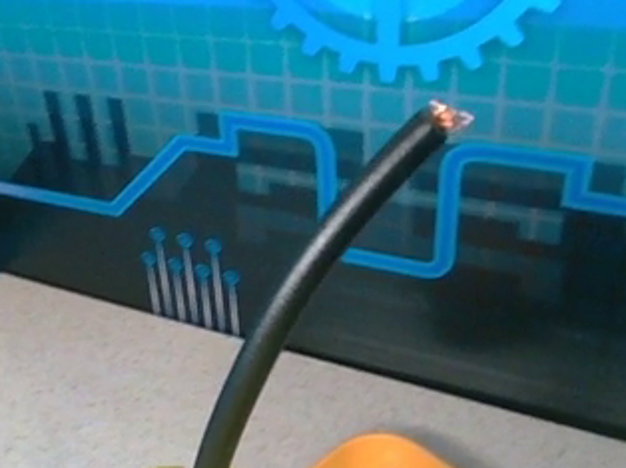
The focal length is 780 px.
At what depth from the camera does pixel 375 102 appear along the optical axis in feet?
2.306

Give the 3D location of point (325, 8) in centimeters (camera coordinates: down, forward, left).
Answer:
(-19.2, 67.2, -1.0)

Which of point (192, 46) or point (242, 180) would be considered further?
point (242, 180)

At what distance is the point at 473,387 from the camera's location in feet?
2.751

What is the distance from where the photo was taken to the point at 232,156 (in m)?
0.792

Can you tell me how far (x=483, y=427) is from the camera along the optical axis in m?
0.814

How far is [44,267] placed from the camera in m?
1.004

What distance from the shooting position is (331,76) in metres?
0.704

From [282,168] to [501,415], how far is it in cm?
33.4

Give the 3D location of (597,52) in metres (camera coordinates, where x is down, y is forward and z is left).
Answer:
(-0.136, 0.617, -0.209)

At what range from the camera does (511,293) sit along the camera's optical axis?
0.761 meters

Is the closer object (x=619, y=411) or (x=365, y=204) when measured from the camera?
(x=365, y=204)

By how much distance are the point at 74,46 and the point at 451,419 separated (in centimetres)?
54.5

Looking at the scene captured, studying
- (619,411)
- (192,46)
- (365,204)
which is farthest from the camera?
(619,411)

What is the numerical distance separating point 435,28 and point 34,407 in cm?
57.8

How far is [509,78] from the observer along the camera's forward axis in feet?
2.138

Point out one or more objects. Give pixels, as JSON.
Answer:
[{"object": "black cable", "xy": [298, 293]}]

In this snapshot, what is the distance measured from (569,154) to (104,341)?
0.559m
